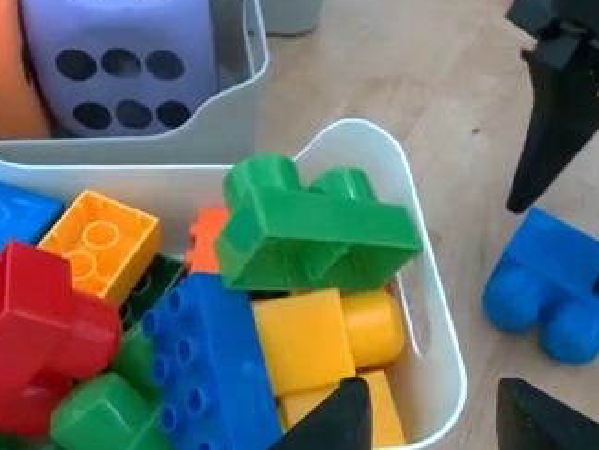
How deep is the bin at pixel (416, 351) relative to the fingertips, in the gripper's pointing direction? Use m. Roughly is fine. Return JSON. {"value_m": 0.09}
